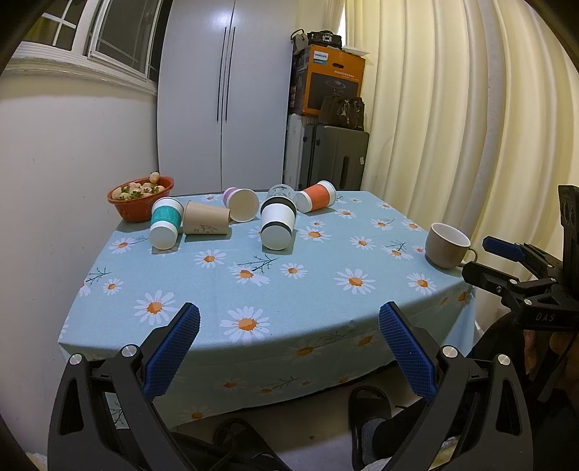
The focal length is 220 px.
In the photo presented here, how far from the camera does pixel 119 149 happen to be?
2.623 ft

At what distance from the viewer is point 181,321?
86mm

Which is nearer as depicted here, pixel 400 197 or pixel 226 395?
pixel 226 395

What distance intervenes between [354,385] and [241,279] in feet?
1.712

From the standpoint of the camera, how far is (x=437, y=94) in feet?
2.444

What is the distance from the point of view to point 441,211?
36.37 inches

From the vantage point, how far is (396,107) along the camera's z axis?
41.96 inches

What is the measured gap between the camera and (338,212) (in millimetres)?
581

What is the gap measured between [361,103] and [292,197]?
121.4 cm

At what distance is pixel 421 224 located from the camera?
1.073 m

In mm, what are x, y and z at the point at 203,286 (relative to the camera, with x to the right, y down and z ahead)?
(-128, 65, 306)

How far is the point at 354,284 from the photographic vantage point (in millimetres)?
339

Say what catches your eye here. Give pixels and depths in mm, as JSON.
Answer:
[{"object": "white wardrobe", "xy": [224, 94], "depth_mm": 1327}, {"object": "table", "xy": [253, 286], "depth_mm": 319}]

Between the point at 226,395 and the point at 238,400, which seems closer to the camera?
the point at 226,395

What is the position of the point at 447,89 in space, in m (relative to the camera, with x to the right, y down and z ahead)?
(0.763, -0.744, 0.689)

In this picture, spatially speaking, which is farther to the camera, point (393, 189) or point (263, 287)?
point (393, 189)

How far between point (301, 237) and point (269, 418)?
0.491 metres

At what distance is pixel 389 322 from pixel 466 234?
3.235ft
